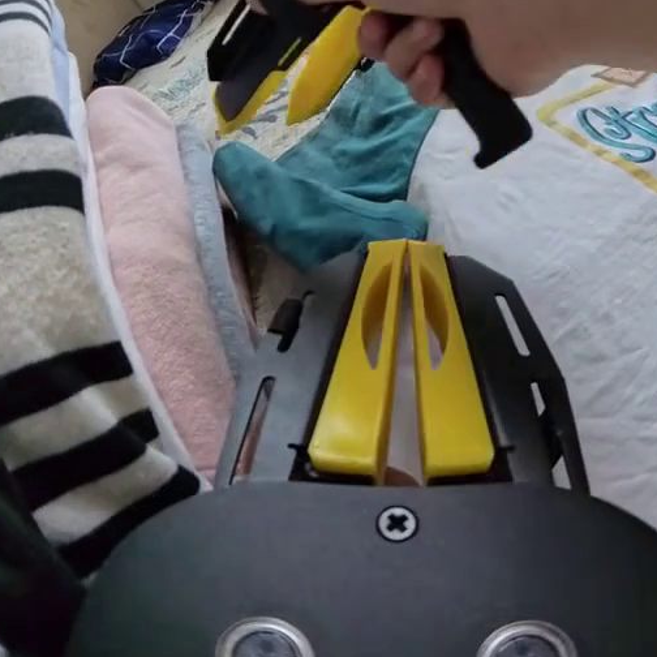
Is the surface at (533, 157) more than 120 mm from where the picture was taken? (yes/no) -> Yes.
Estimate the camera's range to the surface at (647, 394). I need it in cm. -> 14.1 cm.
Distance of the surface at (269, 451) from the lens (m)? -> 0.073 m.
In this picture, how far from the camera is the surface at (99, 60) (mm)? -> 998 mm.
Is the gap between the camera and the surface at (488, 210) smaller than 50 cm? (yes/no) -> Yes.
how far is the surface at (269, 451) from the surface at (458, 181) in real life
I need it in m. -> 0.235 m.
